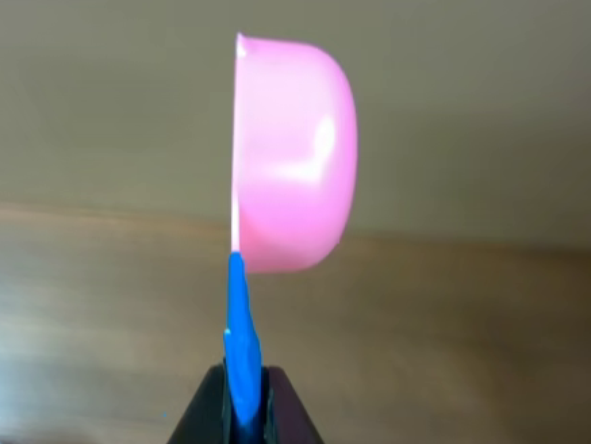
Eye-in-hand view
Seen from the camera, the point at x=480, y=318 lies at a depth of 50.6 cm.
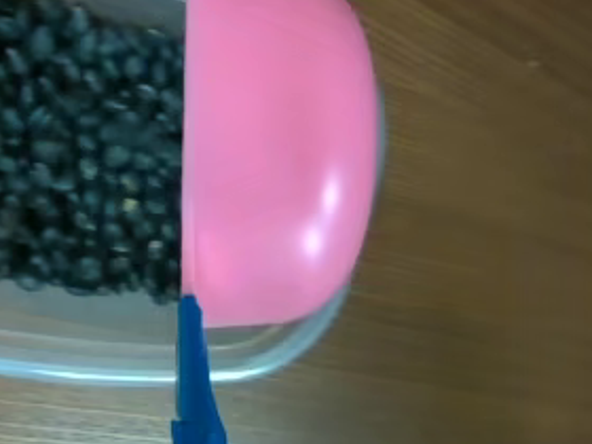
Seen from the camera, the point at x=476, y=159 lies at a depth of 36.0 cm.
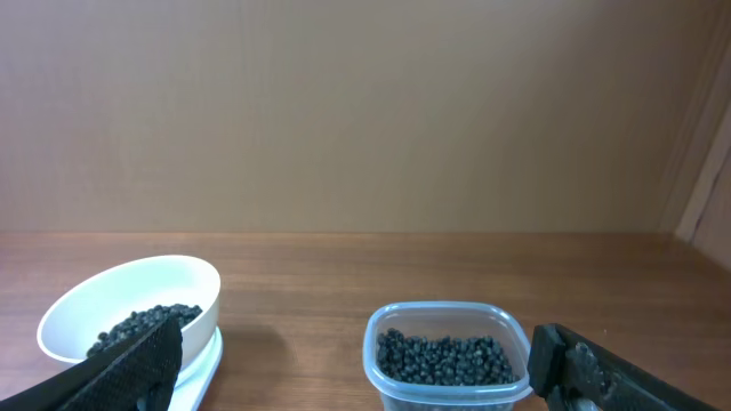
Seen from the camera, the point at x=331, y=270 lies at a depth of 60.0 cm.
